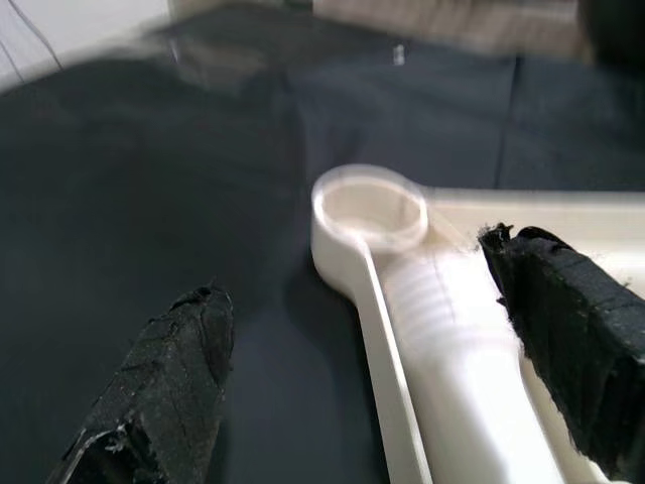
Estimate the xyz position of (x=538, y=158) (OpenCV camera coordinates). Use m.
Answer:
(0.191, -0.068, 0.359)

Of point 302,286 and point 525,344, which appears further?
point 302,286

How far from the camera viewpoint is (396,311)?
164 millimetres

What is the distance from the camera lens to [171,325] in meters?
0.080

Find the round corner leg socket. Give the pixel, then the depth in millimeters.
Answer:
[370, 207], 225 millimeters

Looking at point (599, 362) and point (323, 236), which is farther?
point (323, 236)

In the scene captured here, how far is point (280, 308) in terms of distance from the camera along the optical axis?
0.207 meters

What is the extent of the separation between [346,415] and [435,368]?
0.047 meters

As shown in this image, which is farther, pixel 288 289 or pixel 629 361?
pixel 288 289

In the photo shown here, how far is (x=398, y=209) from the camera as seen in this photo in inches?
8.64

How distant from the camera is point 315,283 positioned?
0.224 metres

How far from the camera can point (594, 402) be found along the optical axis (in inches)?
2.65

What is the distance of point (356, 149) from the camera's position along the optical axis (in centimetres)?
30.9

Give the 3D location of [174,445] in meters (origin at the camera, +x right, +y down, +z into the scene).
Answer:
(-0.025, 0.035, 0.068)

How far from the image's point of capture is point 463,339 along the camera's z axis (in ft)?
0.502

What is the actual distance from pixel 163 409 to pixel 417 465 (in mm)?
87

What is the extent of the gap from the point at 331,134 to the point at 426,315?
0.203m

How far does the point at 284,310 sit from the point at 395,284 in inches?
2.47
